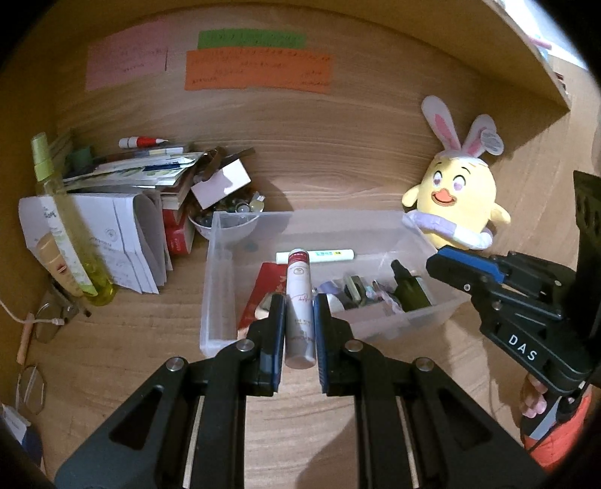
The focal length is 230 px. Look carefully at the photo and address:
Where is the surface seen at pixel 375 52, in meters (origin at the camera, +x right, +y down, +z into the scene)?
(0.115, -0.291, 0.248)

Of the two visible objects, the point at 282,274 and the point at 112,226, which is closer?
the point at 112,226

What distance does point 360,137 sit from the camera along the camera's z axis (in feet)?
1.120

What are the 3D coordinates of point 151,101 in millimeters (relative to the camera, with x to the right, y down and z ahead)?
(-212, -201, 232)

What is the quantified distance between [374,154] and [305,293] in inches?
12.81

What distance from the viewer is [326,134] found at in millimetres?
329

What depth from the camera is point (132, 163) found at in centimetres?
20.3

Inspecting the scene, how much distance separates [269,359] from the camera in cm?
7.5

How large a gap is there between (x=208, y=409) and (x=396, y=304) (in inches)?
7.89

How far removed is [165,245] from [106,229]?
85 mm

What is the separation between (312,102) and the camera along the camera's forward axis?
29.3cm

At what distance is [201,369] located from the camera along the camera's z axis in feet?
0.231

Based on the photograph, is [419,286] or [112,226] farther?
[419,286]

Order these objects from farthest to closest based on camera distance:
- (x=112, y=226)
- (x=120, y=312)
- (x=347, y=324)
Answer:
(x=120, y=312) > (x=112, y=226) > (x=347, y=324)

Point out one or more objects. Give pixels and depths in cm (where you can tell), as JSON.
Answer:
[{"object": "white tube", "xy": [299, 301], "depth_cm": 12.1}, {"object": "clear bin", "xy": [212, 286]}, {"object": "wooden desk", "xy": [124, 331], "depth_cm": 19.3}]

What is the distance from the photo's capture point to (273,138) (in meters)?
0.319

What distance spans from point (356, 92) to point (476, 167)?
23.0 cm

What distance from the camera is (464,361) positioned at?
0.205 m
